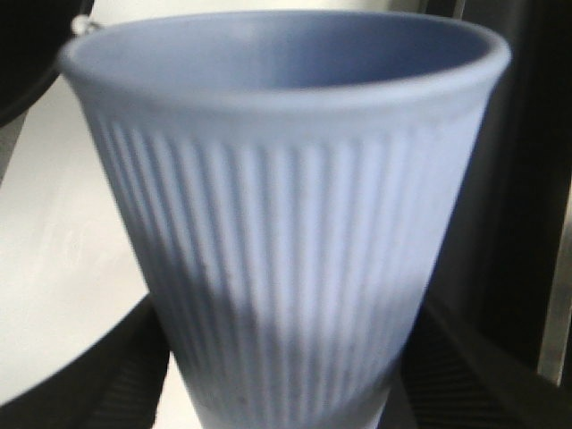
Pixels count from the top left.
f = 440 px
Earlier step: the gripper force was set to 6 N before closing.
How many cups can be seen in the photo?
There is one cup in the photo.
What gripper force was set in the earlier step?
The gripper force was set to 6 N.
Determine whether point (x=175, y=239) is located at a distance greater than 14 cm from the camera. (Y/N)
N
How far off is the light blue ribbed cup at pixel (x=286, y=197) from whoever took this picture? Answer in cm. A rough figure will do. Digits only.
6
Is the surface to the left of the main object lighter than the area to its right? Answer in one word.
Yes
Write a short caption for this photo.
A close-up of a pale blue ribbed cup between dark gripper fingers.
